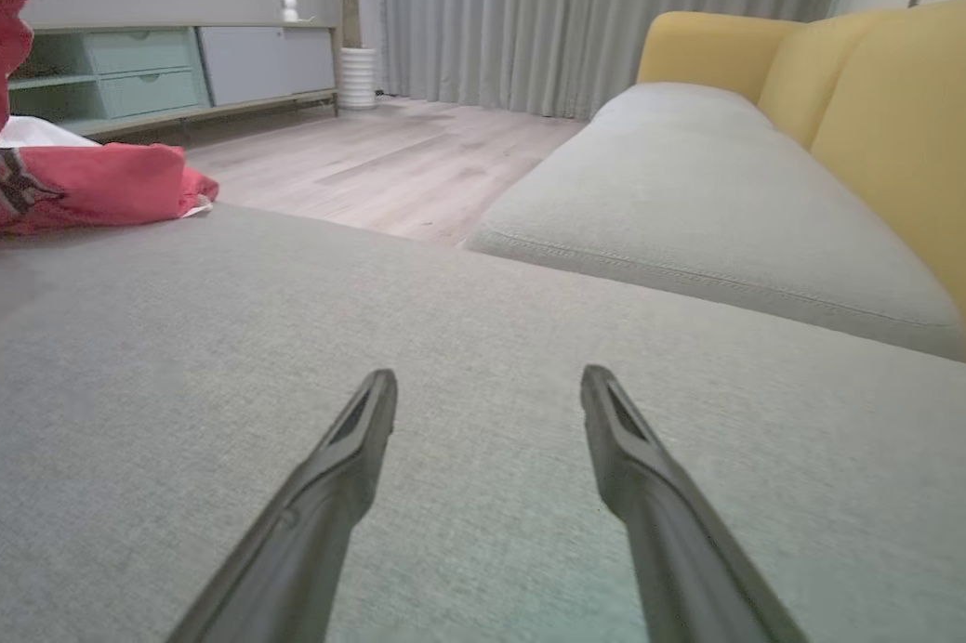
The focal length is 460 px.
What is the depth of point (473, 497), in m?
0.17
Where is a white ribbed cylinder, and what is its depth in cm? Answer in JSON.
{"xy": [358, 96], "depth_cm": 307.1}
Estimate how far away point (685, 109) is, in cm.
129.1
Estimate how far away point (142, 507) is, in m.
0.16
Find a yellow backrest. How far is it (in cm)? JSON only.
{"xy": [946, 137], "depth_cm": 61.4}
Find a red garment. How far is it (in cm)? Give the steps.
Position in the image: (36, 189)
Edges: (66, 147), (73, 224)
Span in pixels = sqrt((73 - 66)^2 + (224 - 147)^2) = 77 px
Actual span: about 6.2 cm
Distance = focal length * actual span / span in pixels = 460 * 6.2 / 77 = 37.0 cm
